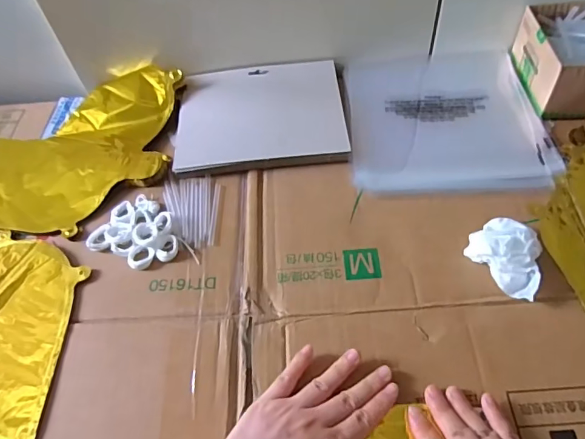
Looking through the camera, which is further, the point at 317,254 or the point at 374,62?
the point at 374,62

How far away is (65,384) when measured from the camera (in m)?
0.40

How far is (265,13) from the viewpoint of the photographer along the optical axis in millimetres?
650

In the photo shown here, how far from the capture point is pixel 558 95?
0.52m

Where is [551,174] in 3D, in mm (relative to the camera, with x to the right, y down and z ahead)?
(269, -47, 489)

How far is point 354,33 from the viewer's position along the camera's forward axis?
2.146 feet

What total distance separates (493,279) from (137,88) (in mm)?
467

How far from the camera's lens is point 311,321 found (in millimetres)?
418

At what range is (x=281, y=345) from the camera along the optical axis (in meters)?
0.41

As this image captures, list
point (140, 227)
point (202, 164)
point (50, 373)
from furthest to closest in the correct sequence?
point (202, 164), point (140, 227), point (50, 373)

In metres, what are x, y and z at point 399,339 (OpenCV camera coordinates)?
(0.092, 0.104, 0.404)

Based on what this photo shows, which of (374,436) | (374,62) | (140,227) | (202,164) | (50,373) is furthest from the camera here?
(374,62)

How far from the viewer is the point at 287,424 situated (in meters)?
0.34

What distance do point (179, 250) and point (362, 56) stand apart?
36.1 cm

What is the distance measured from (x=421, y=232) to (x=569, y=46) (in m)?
0.27

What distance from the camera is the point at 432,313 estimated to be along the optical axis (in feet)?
1.36

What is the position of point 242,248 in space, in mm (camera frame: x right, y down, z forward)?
(-50, 29, 470)

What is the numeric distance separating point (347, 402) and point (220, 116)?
0.36 m

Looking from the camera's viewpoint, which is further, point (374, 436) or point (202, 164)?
point (202, 164)

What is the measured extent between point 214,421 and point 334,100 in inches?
14.71

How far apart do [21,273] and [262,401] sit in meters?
0.28

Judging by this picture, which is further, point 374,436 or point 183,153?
point 183,153

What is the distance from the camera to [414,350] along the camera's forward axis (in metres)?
0.40
